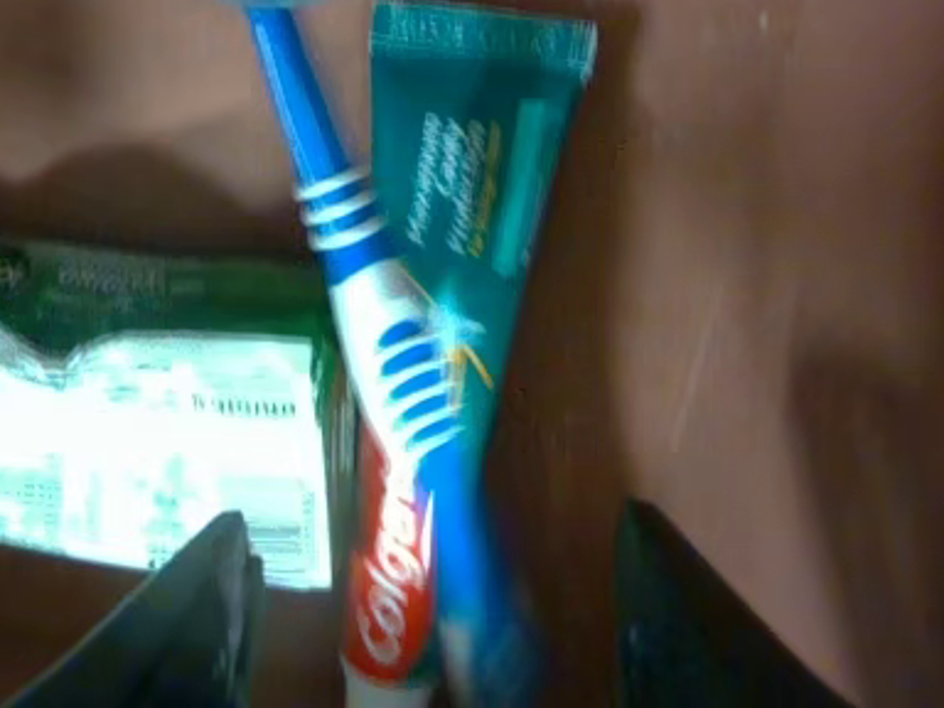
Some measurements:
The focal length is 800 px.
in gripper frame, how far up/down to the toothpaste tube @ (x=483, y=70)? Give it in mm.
up 48 millimetres
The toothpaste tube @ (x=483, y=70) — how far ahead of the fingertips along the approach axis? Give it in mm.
approx. 49 millimetres
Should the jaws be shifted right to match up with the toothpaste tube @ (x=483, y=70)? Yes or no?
yes
